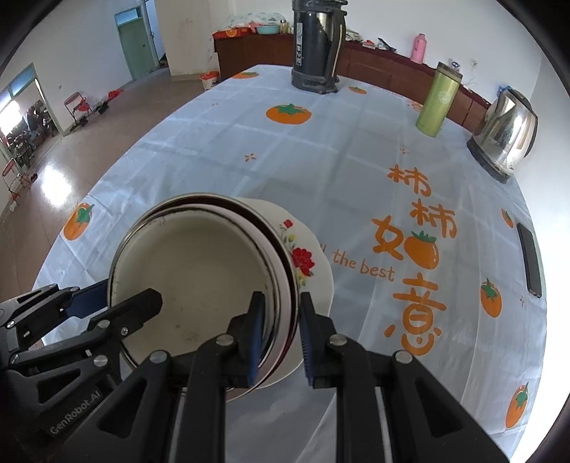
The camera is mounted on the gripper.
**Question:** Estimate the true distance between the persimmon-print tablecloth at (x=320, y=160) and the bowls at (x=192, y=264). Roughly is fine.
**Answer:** 24 cm

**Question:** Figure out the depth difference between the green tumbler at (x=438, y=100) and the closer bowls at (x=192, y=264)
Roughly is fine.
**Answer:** 15 cm

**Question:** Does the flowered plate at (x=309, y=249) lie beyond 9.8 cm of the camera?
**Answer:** yes

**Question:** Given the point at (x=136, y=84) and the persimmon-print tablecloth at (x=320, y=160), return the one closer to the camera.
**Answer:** the persimmon-print tablecloth at (x=320, y=160)

